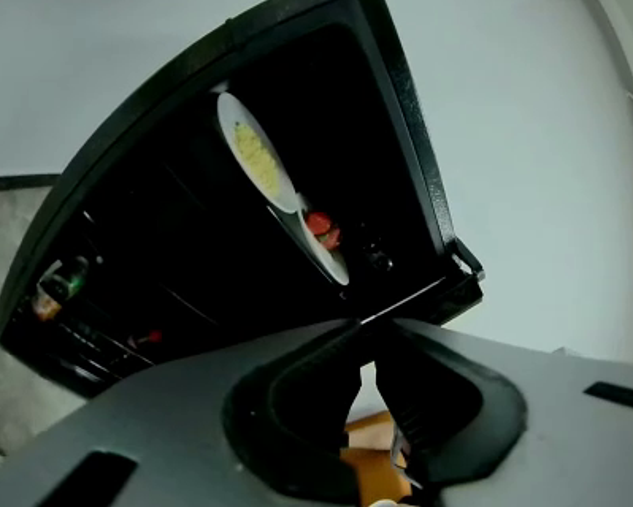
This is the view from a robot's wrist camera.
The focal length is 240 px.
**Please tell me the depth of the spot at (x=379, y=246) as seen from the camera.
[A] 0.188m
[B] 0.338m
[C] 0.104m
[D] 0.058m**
[B] 0.338m

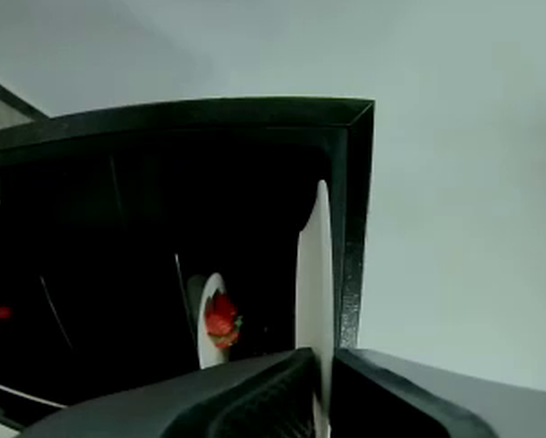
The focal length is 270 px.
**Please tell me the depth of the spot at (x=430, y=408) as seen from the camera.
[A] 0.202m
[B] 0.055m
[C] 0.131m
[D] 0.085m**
[B] 0.055m

